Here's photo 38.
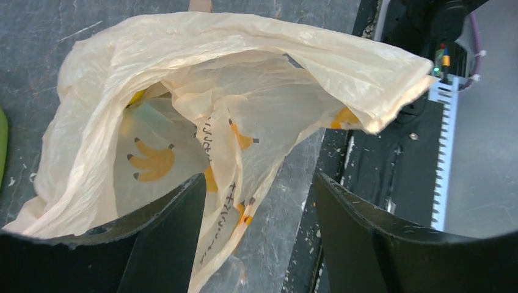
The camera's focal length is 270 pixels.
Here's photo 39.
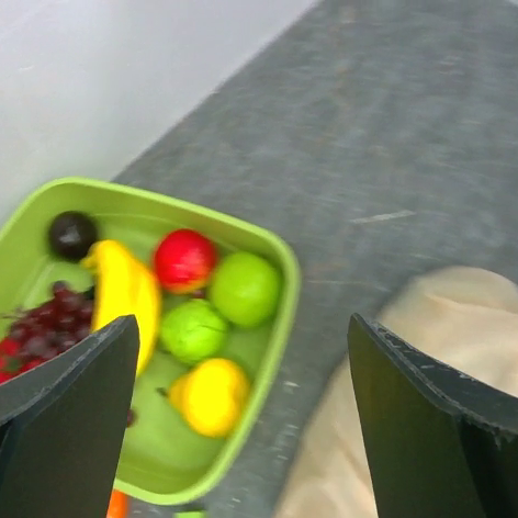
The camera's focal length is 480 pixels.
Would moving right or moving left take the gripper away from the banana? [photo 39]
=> right
